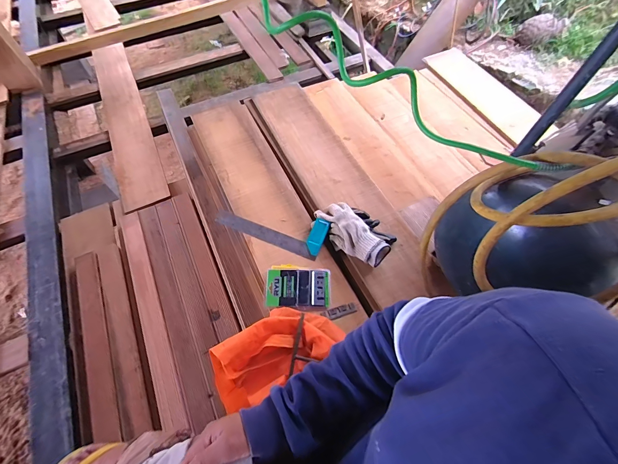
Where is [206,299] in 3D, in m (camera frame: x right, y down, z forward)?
(-0.343, 0.225, 1.036)

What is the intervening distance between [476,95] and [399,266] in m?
0.882

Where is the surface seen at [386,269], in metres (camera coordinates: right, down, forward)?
(0.195, 0.094, 0.775)

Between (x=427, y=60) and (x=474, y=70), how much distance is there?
0.204m

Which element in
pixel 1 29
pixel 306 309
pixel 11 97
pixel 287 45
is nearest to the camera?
pixel 306 309

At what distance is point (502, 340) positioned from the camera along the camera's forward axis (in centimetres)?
20.1

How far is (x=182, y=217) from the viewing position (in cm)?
120.9

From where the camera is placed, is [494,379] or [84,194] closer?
[494,379]

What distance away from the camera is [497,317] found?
0.699ft

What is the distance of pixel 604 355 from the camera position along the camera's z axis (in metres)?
0.174

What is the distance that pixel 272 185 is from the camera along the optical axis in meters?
0.920

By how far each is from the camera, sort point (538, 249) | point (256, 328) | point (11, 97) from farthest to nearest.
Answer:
point (11, 97)
point (256, 328)
point (538, 249)

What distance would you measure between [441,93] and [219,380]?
1.307 metres

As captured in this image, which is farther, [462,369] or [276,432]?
[276,432]

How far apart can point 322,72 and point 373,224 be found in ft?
4.510

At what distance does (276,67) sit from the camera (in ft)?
6.221

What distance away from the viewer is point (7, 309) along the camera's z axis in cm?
186.5

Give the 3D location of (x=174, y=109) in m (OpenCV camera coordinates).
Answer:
(-0.597, -0.545, 1.373)

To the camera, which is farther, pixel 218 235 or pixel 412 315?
pixel 218 235

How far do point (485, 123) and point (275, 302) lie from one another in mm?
1036

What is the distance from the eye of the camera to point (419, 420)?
235 mm

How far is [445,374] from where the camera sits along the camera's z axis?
0.740ft

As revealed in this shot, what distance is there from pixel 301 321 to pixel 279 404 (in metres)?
0.303
